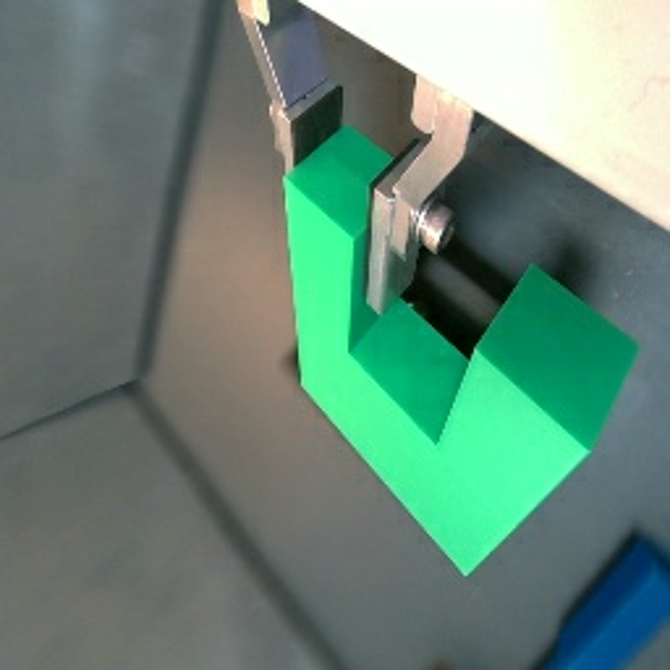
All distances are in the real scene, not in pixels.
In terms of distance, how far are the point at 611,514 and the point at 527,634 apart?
0.07m

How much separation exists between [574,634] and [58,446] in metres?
0.40

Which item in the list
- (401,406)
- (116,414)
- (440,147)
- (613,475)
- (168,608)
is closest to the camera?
(440,147)

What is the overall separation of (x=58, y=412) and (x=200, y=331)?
0.16 meters

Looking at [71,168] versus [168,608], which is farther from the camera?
[168,608]

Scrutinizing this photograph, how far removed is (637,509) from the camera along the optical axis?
180mm

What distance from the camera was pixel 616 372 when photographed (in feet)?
0.32

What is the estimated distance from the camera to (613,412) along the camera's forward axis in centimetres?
18.0

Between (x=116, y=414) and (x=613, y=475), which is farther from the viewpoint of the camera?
(x=116, y=414)

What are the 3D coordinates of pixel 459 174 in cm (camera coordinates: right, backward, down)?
(6.5, -20.1, -5.9)

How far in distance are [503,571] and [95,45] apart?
1.115 feet

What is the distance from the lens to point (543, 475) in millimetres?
100

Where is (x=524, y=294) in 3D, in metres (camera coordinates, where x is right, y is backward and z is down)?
(0.051, -0.105, -0.008)

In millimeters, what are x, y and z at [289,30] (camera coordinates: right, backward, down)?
(-11, -118, -67)

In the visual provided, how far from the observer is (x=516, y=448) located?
10.3cm

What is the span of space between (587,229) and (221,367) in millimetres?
243

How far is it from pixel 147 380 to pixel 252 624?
18.0 centimetres

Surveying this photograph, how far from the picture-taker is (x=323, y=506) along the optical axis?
0.28 meters

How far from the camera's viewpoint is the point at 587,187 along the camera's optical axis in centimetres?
17.4

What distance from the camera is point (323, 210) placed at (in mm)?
125

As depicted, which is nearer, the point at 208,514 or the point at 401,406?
the point at 401,406

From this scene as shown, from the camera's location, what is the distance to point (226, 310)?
0.30 m

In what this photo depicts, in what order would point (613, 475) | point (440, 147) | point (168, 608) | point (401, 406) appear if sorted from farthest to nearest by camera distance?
point (168, 608) > point (613, 475) > point (401, 406) > point (440, 147)
